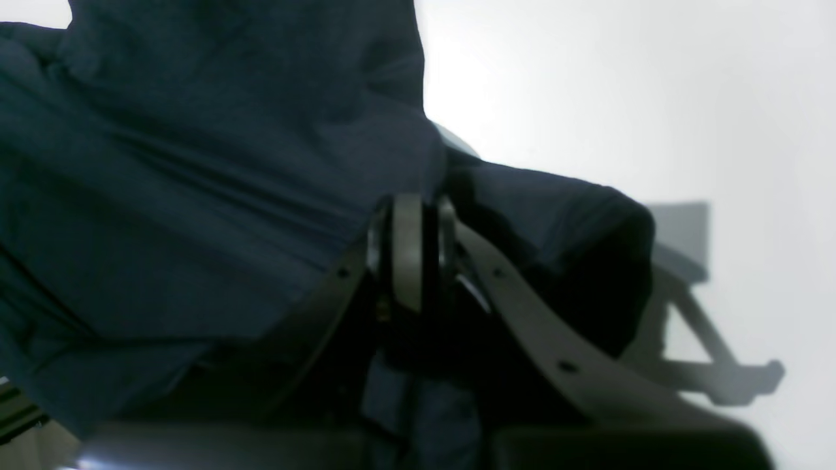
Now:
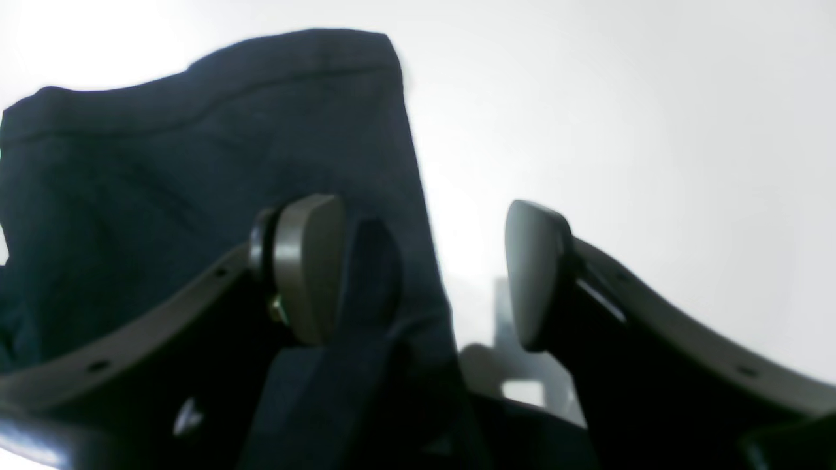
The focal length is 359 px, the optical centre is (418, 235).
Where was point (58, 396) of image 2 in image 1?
on the gripper
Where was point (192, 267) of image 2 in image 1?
[172, 22]
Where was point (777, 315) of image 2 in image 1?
[725, 102]
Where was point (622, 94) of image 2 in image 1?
out of view
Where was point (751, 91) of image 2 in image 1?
out of view
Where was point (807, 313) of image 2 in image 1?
[761, 102]
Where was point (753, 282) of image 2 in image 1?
[708, 62]
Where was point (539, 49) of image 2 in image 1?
out of view
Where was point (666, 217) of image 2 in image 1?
out of view
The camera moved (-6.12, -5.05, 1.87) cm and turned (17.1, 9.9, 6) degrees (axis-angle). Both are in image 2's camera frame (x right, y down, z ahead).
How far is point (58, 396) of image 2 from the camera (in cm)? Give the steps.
Same point in image 1: it moves with the camera, so can't triangulate
Depth ≈ 4.4 cm
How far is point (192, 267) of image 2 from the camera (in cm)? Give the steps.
Same point in image 1: (172, 22)
Lens distortion: small
With the camera's turn undone = (172, 22) rotated by (-17.1, -9.9, -6) degrees = (89, 158)
Disparity in y = 158 − 267 = -109 px
Pixels from centre = 158 − 235 = -77 px
Depth = (focal length × move down − pixels from centre × move ahead) / disparity = (359 × (-5.05) − (-77) × 1.87) / (-109) = (-1812.95 − (-143.99)) / (-109) = -1668.96 / (-109) = 15.3 cm
